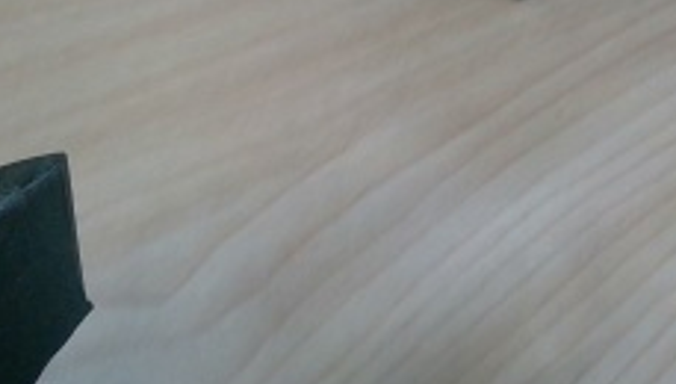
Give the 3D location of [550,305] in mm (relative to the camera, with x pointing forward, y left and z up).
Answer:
(148, -48, -26)

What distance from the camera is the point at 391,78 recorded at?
0.589 ft

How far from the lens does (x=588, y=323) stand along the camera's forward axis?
0.15 meters

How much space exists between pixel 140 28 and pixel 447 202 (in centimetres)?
10.2

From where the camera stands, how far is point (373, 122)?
0.562 feet

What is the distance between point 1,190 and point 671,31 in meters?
0.19

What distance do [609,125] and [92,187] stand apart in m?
0.14

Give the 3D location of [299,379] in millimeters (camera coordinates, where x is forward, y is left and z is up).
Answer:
(137, 8, -39)

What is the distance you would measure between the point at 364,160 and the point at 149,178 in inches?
2.14

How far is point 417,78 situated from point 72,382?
115 mm

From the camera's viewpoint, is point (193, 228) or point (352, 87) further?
point (352, 87)

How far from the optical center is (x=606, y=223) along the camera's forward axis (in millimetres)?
159

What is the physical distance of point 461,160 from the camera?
0.546 feet

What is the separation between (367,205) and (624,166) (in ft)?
0.23

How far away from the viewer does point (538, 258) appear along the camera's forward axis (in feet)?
0.50

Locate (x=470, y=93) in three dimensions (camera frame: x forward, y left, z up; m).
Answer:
(0.178, -0.037, 0.028)

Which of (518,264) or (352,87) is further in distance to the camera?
(352,87)

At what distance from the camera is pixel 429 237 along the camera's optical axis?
155 millimetres

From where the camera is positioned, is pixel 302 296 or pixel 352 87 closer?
pixel 302 296

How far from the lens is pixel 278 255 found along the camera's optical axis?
151 millimetres

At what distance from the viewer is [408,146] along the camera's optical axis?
0.551 ft
